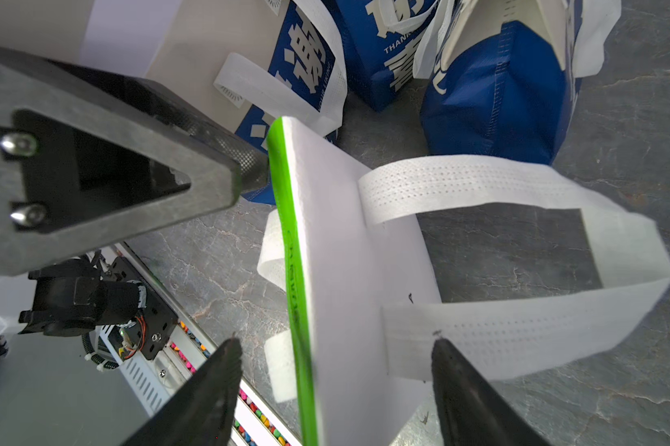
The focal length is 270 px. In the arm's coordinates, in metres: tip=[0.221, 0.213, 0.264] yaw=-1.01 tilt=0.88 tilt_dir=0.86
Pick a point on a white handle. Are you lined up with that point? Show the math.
White handle: at (243, 78)
Spot straight below the gripper: (335, 357)
Gap right in the image ≈ -0.083 m
Gap up in the image ≈ 0.167 m
Image right, in the arm's axes = (cos(yaw), sin(yaw)) = (cos(-1.01), sin(-1.01)) = (0.532, -0.847)
Image up, in the arm's axes = (-sin(yaw), cos(yaw)) = (0.847, 0.532)
Move = gap right * image right + gap up * image up = -0.083 * (0.532, -0.847) + 0.167 * (0.847, 0.532) = (0.097, 0.159) m
Target = tip + move = (0.221, 0.213) + (0.097, 0.159) = (0.318, 0.372) m
Length of the move = sqrt(0.097^2 + 0.159^2) = 0.186 m
Lined up (within 0.02 m)? 0.186 >= 0.02, so no
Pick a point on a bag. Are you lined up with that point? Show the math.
Bag: at (519, 28)
Spot straight below the gripper: (335, 357)
Gap right in the image ≈ 0.109 m
Gap up in the image ≈ 0.187 m
Image right, in the arm's axes = (cos(yaw), sin(yaw)) = (cos(-1.01), sin(-1.01)) = (0.532, -0.847)
Image up, in the arm's axes = (-sin(yaw), cos(yaw)) = (0.847, 0.532)
Move = gap right * image right + gap up * image up = 0.109 * (0.532, -0.847) + 0.187 * (0.847, 0.532) = (0.216, 0.007) m
Target = tip + move = (0.221, 0.213) + (0.216, 0.007) = (0.437, 0.220) m
Length of the move = sqrt(0.216^2 + 0.007^2) = 0.216 m
Lined up (within 0.02 m)? 0.216 >= 0.02, so no
